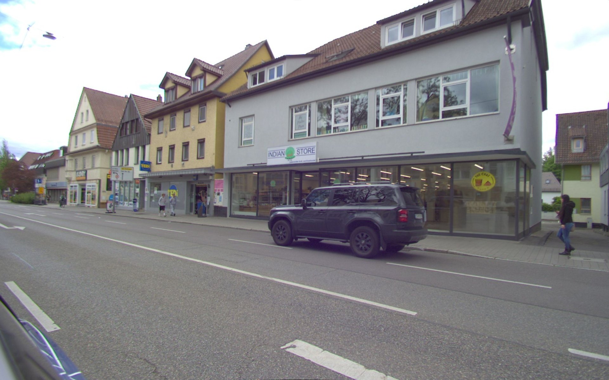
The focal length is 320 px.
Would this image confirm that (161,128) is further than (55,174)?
No

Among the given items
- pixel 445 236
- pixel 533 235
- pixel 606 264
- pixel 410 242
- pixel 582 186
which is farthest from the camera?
pixel 582 186

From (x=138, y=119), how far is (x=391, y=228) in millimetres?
30646

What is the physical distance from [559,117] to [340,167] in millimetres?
38731

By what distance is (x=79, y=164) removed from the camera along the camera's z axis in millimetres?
42688

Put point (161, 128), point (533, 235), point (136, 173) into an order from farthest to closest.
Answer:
point (136, 173), point (161, 128), point (533, 235)

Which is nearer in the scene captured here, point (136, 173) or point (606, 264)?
point (606, 264)

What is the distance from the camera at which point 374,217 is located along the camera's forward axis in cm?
777

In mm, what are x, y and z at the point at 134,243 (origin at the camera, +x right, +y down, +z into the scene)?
(-5077, 1629, 9742)

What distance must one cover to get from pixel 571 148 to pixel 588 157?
80.1 inches

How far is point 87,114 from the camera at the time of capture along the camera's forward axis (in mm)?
41592

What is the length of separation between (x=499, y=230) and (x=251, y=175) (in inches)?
628

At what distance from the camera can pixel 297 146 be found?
16.4m

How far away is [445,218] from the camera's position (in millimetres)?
6806

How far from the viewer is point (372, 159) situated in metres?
14.7

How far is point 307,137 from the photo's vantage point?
17465mm

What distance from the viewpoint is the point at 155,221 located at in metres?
21.0

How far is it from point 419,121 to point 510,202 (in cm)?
464

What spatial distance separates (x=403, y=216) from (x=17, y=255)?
9.31 metres

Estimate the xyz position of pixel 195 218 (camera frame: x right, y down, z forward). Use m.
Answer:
(-7.45, 2.05, 22.68)

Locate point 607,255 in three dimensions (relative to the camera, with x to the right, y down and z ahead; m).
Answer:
(8.87, 1.86, 9.13)

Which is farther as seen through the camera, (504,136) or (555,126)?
(555,126)

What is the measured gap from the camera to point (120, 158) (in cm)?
3398
